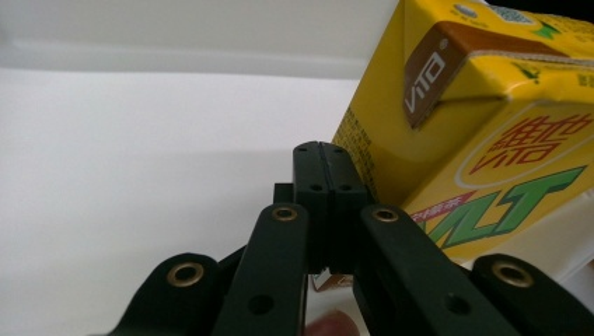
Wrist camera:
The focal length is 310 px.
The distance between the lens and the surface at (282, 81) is 22 cm.
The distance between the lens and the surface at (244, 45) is 22 cm.
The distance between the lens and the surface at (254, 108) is 20 cm.
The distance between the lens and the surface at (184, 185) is 15 cm.
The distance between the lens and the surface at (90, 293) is 11 cm.
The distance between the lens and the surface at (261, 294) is 5 cm.
